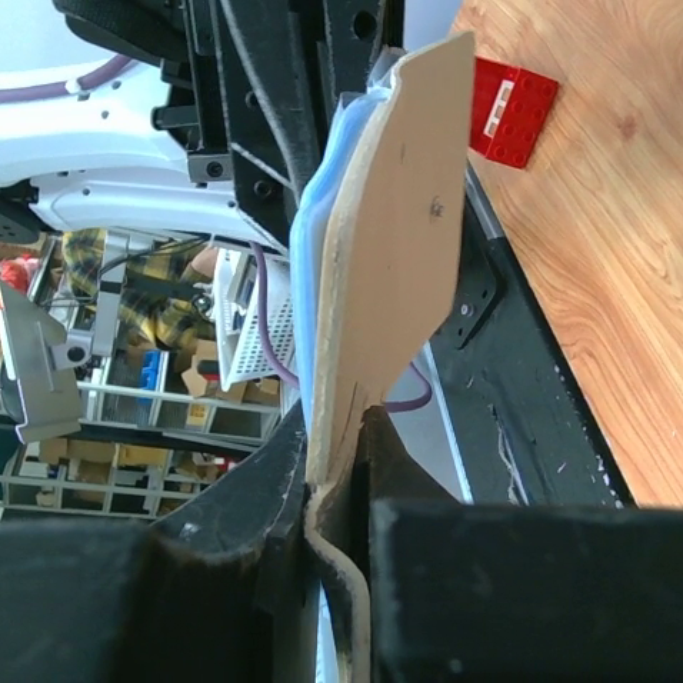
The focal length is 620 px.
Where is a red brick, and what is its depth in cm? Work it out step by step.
Pixel: (513, 113)
Endpoints: (493, 160), (519, 68)
Size in the image = √((519 - 493)² + (160 - 68)²) = 96 px
True size ≈ 6.3 cm
Distance from the camera = focal length × true size / size in the image = 620 × 6.3 / 96 = 40.7 cm
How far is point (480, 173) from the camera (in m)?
0.512
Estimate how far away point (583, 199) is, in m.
0.379
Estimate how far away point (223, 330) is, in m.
1.111
